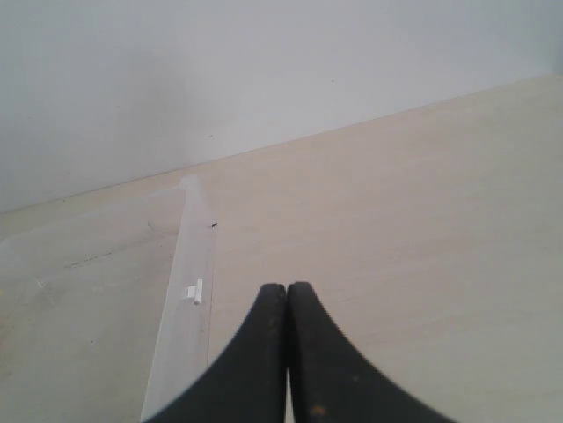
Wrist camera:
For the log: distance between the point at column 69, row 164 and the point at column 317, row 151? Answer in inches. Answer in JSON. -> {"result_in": 16.0}
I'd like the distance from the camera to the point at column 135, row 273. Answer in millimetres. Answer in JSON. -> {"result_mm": 494}
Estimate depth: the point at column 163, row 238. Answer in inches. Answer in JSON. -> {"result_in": 21.3}
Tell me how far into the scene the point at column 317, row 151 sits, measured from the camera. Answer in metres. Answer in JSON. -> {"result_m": 0.648}
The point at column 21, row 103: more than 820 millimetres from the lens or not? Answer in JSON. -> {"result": false}
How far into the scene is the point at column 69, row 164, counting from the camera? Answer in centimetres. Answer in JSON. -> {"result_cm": 71.3}
